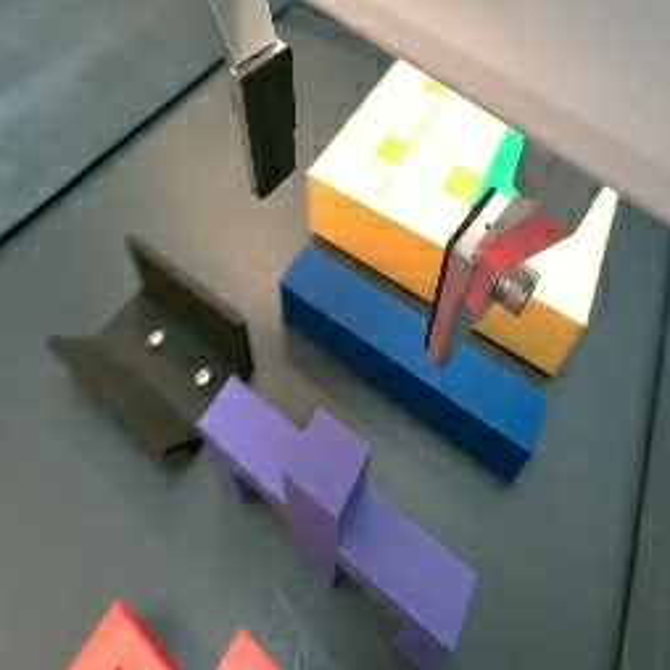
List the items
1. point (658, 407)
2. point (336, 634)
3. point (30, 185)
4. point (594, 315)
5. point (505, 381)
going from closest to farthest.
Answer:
point (336, 634), point (505, 381), point (658, 407), point (594, 315), point (30, 185)

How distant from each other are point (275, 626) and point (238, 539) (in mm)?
47

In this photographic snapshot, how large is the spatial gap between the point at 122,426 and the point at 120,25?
1.170 feet

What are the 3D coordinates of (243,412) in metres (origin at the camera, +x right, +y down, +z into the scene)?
(-0.052, 0.033, 0.233)

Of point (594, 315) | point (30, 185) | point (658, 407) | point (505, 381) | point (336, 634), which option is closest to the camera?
point (336, 634)

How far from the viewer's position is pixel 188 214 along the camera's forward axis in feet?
1.322

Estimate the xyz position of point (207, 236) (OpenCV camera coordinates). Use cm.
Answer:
(-12.2, -7.1, 39.0)

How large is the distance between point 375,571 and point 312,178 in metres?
0.246

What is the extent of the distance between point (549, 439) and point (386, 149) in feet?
0.738

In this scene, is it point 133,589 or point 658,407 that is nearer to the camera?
point 133,589

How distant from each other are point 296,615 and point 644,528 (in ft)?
0.738

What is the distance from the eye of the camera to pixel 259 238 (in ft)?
1.280

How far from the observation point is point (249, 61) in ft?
0.498

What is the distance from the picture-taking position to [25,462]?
0.285 m

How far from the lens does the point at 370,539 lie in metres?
0.204

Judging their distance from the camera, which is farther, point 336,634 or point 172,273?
point 172,273

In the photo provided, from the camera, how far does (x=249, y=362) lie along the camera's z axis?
12.32 inches

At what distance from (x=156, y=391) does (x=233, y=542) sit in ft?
0.346

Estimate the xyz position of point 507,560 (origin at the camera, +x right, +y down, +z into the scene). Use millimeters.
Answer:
(112, 109, 266)

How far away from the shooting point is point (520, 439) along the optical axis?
264 millimetres

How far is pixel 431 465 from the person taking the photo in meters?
0.293

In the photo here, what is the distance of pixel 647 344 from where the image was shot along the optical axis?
0.346 meters

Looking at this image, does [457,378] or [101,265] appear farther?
[101,265]
